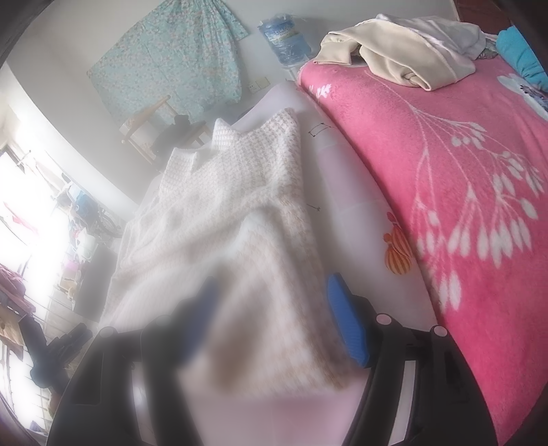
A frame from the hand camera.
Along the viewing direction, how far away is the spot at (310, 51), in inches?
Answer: 42.9
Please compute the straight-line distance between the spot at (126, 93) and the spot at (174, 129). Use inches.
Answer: 30.9
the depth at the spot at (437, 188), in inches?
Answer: 5.1
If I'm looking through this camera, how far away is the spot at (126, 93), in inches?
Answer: 45.9
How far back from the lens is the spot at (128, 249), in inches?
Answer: 14.9
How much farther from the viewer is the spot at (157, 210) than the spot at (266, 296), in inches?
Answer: 9.0
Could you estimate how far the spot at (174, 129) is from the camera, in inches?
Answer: 43.5
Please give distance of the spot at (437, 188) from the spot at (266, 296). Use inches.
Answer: 6.5
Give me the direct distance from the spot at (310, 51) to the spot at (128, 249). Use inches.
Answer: 62.3
